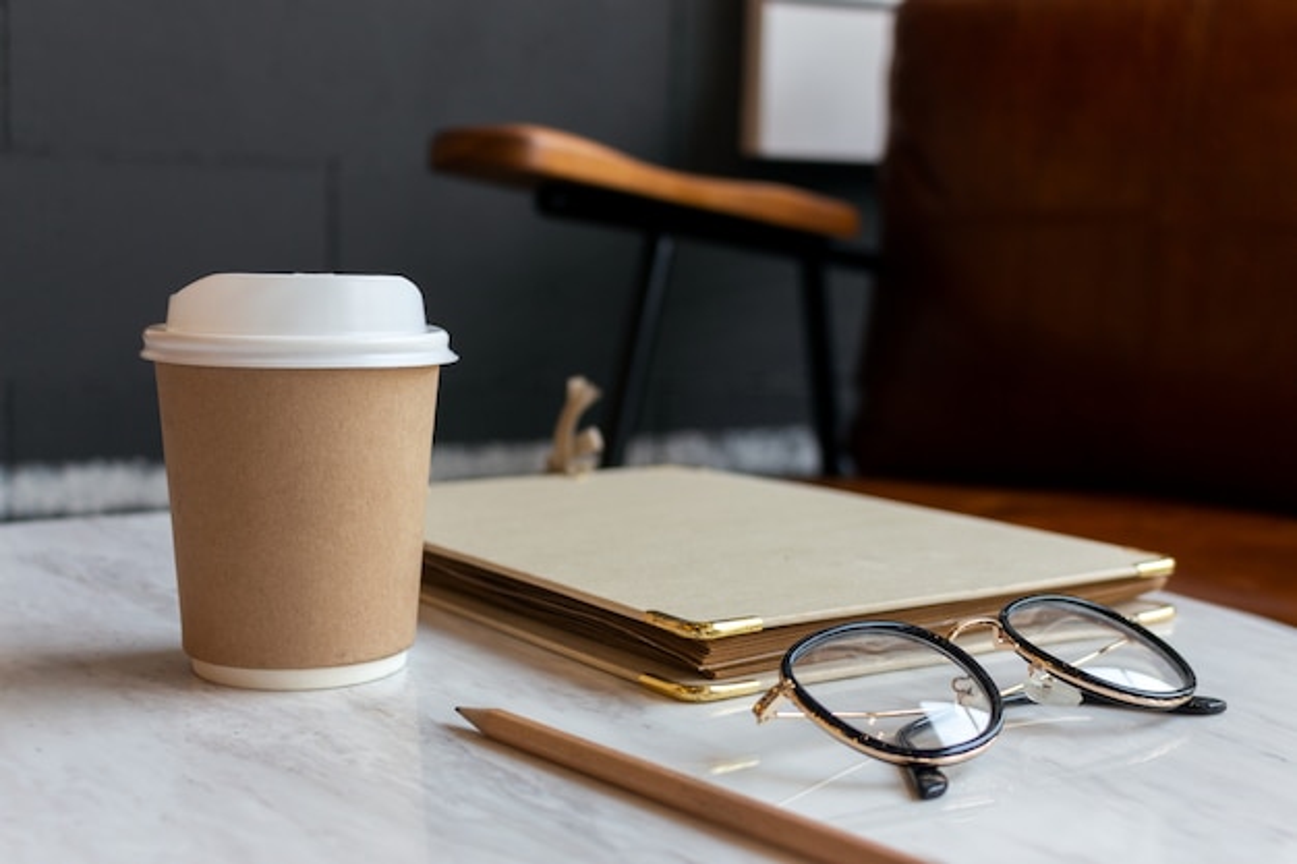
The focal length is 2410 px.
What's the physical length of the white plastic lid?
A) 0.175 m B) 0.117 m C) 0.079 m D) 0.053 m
C) 0.079 m
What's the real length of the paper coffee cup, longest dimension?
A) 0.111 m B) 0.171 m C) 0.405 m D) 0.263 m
A) 0.111 m
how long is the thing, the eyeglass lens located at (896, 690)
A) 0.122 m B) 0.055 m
B) 0.055 m
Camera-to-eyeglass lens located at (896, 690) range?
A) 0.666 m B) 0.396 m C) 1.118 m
A) 0.666 m
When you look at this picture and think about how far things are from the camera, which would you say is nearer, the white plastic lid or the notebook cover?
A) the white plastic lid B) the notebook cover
A) the white plastic lid
